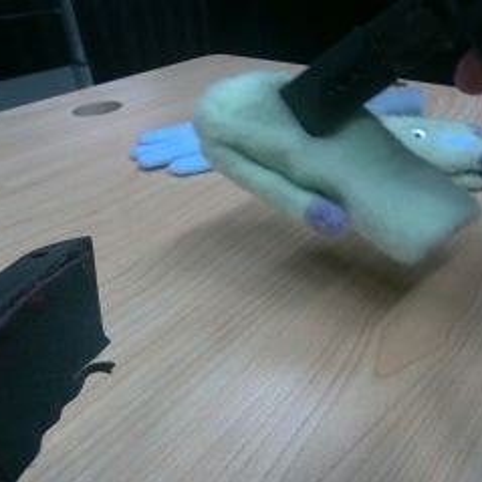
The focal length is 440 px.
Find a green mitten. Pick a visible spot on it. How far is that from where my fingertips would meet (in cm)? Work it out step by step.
Where the fingertips would meet: at (303, 271), depth ≈ 11.4 cm
Green mitten: at (345, 178), depth ≈ 17.3 cm
Forward = object depth − fingertip depth = 17.3 − 11.4 = 5.9 cm
Right of the fingertips ≈ 2.2 cm
Down from the fingertips ≈ -3.3 cm
Distance = √(forward² + right² + down²) = √(5.9² + 2.2² + (-3.3)²) = 7.1 cm
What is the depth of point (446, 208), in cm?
17.5
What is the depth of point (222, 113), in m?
0.18
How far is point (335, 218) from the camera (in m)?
0.18
